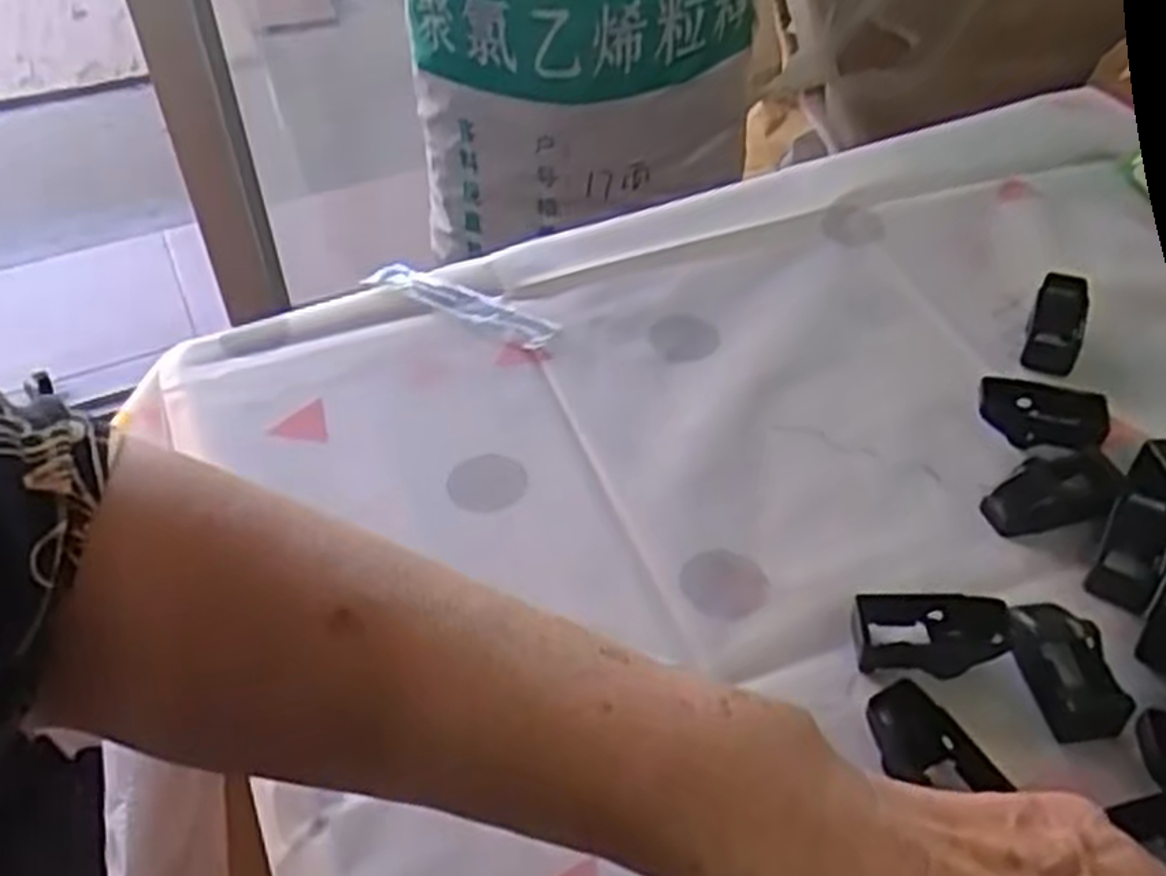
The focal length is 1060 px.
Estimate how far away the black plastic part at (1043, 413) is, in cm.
43.6
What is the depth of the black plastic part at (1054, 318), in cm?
47.5
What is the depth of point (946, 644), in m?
0.35
